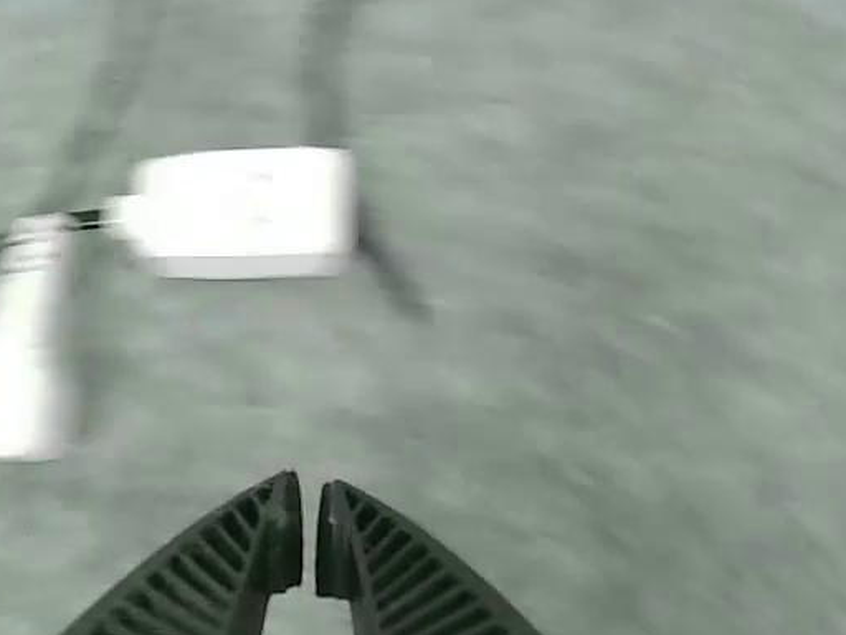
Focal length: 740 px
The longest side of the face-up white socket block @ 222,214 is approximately 3 in.
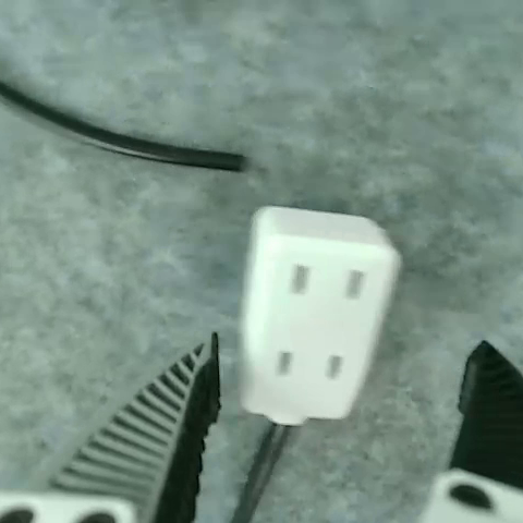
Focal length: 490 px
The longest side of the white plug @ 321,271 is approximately 2 in.
